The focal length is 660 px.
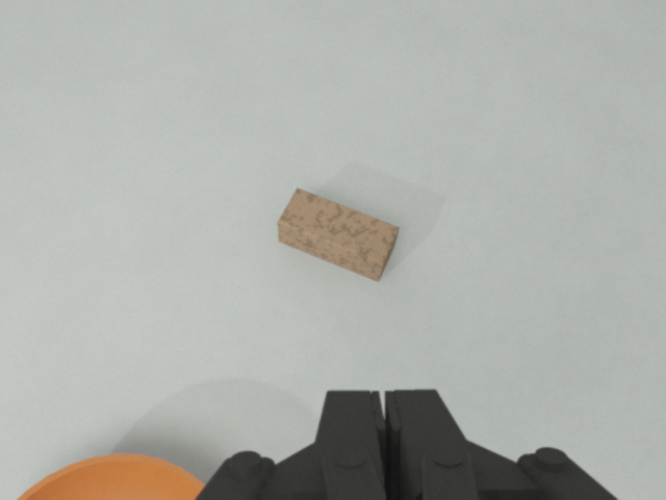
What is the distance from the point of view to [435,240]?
391mm

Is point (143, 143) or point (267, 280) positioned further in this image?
point (143, 143)

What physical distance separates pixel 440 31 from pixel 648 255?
0.214 metres

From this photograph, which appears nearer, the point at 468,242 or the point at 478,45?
the point at 468,242

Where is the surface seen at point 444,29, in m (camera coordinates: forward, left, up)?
(0.479, -0.082, 0.161)

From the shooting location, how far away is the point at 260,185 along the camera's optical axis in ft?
1.326

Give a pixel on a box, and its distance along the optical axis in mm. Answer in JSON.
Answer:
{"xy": [337, 234], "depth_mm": 362}

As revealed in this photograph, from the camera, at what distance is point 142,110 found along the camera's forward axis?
429 millimetres

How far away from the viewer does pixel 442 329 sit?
363 mm

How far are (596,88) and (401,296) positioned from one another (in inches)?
8.62

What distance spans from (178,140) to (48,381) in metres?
0.167

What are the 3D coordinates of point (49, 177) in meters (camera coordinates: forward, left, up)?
(0.400, 0.173, 0.044)

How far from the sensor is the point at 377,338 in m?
0.359

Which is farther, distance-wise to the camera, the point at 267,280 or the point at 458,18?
the point at 458,18

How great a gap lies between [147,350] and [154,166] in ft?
0.398

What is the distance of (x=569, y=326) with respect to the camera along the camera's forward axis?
367 mm

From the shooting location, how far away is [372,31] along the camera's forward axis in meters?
0.475

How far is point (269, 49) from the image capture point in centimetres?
46.1
